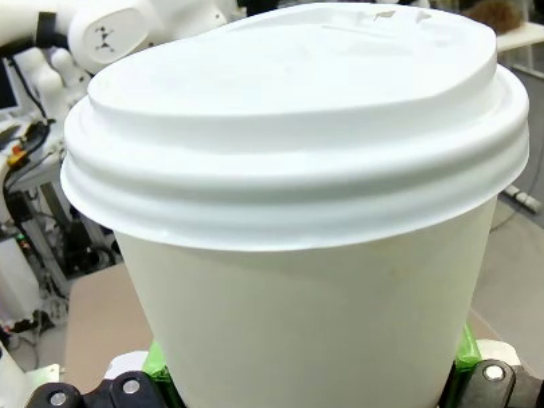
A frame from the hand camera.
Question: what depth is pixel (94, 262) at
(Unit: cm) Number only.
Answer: 221.2

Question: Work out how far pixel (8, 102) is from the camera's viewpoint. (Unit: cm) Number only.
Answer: 269.3

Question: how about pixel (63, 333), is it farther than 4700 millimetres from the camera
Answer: No.

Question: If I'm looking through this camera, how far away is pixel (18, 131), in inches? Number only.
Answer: 98.0

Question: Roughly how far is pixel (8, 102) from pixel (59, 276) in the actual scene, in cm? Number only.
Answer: 127.7

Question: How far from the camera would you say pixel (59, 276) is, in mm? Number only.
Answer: 2156

